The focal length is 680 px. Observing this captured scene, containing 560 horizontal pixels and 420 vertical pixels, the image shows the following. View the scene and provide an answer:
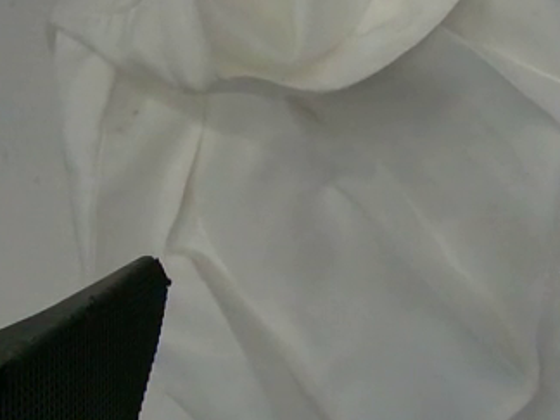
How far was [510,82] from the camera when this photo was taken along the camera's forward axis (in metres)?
0.256

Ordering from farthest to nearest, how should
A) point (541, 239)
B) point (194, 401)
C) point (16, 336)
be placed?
1. point (194, 401)
2. point (541, 239)
3. point (16, 336)

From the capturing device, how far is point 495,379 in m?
0.266

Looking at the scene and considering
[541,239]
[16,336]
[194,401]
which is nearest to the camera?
[16,336]

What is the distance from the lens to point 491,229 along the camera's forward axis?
0.937 feet

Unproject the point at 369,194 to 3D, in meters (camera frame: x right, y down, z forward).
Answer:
(0.040, -0.007, 0.302)

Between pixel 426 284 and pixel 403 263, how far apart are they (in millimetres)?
13

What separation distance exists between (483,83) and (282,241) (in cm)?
10.8

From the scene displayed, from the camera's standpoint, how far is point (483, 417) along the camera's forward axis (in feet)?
0.871

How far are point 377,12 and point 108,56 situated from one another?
0.337 feet

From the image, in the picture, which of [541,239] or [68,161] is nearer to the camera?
[541,239]

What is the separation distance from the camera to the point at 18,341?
0.104m

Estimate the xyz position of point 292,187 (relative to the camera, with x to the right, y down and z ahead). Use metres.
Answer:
(0.006, -0.010, 0.295)

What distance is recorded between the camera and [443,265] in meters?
0.293

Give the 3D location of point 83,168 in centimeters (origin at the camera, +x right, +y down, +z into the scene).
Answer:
(-7.9, -1.7, 29.0)

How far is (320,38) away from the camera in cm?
24.2

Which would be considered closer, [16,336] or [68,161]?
[16,336]

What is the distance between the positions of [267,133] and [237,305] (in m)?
0.073

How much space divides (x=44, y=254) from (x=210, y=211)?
0.108m

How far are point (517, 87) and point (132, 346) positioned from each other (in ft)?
0.607

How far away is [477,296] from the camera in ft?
0.944

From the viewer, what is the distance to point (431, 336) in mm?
280

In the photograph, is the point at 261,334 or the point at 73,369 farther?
the point at 261,334
